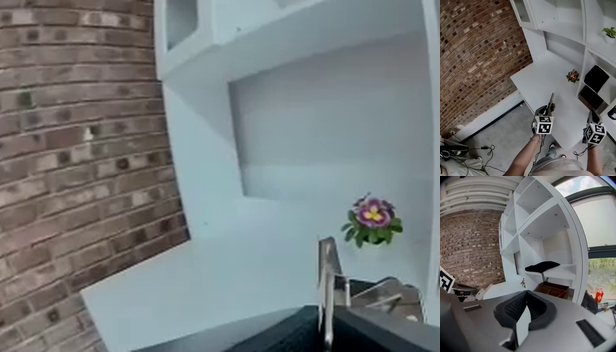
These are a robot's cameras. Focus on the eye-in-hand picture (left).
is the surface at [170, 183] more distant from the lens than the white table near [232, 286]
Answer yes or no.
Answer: Yes.
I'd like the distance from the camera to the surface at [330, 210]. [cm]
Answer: Around 67 cm.
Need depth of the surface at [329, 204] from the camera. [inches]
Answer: Around 28 in.
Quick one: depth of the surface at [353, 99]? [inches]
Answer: Around 23 in.
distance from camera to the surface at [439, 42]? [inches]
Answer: Around 8 in.
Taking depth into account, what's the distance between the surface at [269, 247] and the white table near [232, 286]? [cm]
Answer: Around 16 cm.
